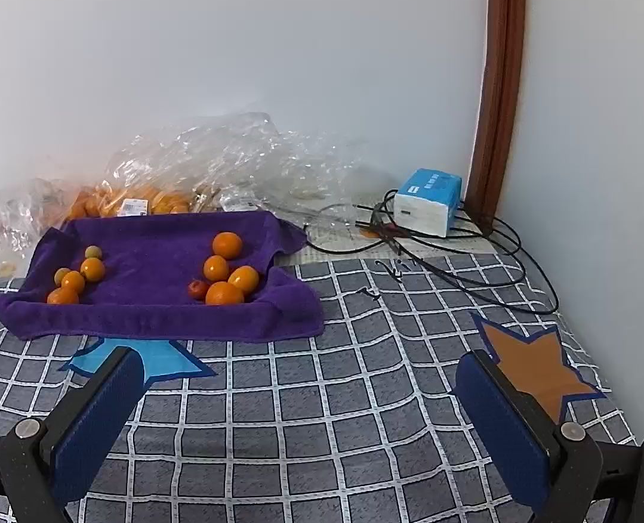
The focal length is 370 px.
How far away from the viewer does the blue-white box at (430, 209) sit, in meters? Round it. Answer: 0.54 metres
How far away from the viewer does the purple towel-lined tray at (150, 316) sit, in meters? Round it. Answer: 0.35 metres
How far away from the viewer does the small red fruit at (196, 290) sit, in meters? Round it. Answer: 0.40 metres
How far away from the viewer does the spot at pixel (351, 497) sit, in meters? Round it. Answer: 0.24 metres
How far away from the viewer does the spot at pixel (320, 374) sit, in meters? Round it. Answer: 0.34 metres
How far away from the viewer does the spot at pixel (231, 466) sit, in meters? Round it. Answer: 0.25 metres
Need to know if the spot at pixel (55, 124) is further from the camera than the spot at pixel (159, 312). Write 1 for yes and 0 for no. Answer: 1
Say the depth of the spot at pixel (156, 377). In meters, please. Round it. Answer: 0.32 metres
